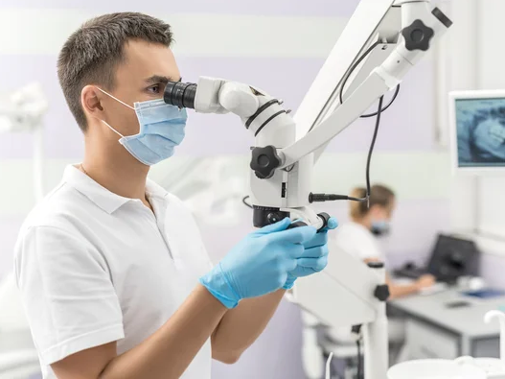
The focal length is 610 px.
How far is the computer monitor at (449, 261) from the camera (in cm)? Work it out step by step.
Opposite edges: (426, 266), (480, 266)
Real span ≈ 29.6 cm
Span in the image = 480 - 426 = 54 px
Distance = focal length * real span / span in the image = 610 * 29.6 / 54 = 334.4 cm
